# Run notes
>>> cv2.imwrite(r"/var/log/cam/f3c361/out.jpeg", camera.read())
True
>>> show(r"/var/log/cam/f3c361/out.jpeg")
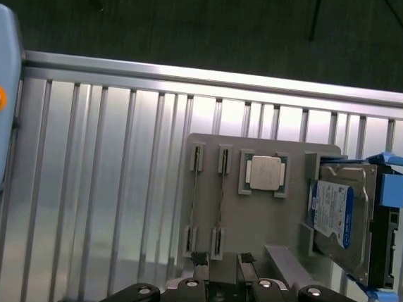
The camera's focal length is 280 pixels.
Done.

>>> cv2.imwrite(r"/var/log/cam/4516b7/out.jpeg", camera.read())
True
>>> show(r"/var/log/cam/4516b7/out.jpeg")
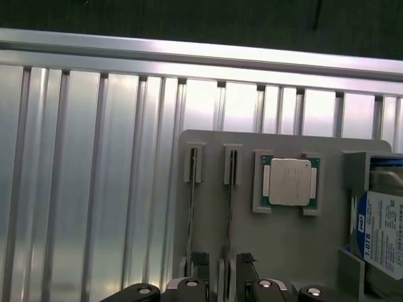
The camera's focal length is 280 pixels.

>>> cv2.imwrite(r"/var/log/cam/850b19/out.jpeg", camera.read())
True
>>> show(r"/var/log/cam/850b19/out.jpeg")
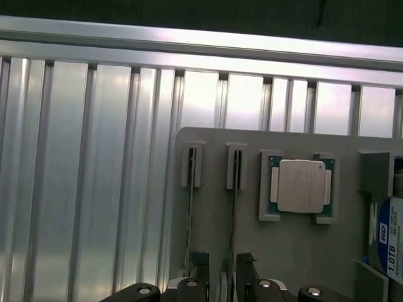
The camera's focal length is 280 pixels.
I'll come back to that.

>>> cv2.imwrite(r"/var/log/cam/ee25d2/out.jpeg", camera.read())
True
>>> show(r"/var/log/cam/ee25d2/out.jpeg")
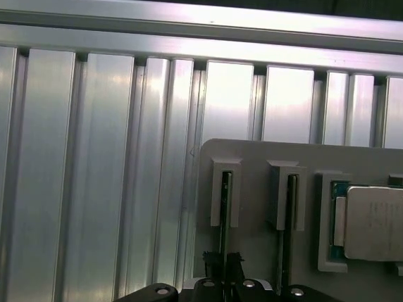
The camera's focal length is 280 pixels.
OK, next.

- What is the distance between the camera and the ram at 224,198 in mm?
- approximately 152 millimeters
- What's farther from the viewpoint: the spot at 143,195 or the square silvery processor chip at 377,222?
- the spot at 143,195
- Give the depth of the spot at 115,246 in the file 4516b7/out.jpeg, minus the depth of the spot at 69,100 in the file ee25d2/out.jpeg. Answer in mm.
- 92 millimeters
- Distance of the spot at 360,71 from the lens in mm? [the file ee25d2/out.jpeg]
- approximately 181 millimeters
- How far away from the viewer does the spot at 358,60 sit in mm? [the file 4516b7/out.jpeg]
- approximately 277 millimeters
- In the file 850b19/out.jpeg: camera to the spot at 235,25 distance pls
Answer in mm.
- approximately 1117 millimeters
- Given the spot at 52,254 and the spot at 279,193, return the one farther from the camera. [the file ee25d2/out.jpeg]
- the spot at 52,254
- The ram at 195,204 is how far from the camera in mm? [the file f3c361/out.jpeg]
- approximately 371 millimeters
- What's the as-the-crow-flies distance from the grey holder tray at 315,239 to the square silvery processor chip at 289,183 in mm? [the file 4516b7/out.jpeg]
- approximately 64 millimeters
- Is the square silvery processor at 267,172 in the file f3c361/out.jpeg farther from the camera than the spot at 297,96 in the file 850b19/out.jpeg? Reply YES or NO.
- YES
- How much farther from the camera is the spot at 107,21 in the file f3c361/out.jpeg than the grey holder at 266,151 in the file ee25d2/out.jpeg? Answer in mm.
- 1096 millimeters
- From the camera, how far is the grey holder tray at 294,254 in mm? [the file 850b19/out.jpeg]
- approximately 233 millimeters
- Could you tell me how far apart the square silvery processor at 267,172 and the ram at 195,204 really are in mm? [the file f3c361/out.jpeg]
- approximately 104 millimeters
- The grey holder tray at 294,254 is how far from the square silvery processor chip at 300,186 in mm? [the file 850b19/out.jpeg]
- approximately 61 millimeters
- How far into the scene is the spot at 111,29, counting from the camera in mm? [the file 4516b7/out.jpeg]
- approximately 1158 millimeters
